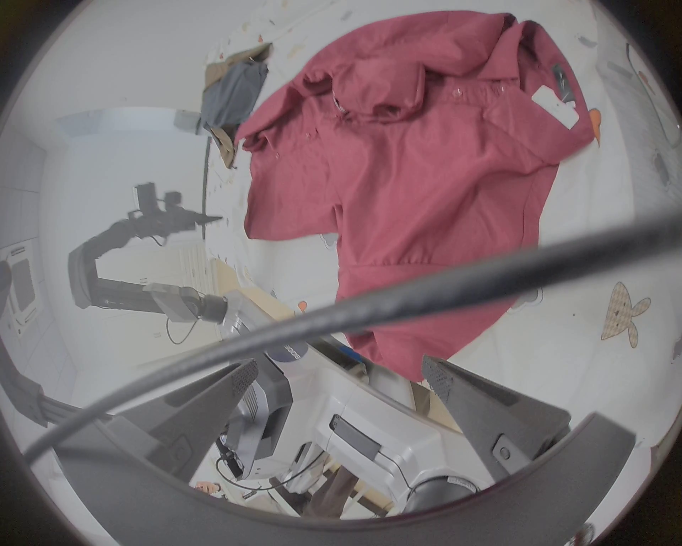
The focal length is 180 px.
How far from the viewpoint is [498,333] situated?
6.09 inches

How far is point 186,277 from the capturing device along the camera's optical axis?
2.133m

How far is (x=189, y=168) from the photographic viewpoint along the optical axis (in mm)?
2284

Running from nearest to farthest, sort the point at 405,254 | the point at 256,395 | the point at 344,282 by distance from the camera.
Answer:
the point at 405,254 → the point at 344,282 → the point at 256,395

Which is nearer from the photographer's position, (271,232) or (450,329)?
(450,329)

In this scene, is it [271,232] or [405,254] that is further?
[271,232]

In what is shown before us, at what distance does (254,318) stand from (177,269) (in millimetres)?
2565

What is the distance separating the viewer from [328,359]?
30.5cm

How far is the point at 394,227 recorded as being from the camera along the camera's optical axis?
0.177 metres

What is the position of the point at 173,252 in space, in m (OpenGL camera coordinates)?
(-2.264, 0.288, -1.977)

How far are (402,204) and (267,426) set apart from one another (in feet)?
1.173

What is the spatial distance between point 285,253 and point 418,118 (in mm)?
349

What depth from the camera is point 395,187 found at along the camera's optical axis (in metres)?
0.187

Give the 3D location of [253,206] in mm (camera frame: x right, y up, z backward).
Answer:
(-234, 181, -455)

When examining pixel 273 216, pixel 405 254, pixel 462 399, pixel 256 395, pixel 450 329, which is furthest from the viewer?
pixel 273 216

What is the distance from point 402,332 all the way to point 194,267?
9.677ft

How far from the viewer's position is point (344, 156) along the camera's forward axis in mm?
240

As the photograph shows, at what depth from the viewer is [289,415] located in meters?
0.237

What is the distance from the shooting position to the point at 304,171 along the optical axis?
31.2cm

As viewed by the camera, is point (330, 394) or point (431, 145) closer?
point (431, 145)

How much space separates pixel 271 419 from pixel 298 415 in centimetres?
4.3

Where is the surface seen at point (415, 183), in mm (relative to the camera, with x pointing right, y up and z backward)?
(77, 92, -170)

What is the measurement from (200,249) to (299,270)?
106.63 inches
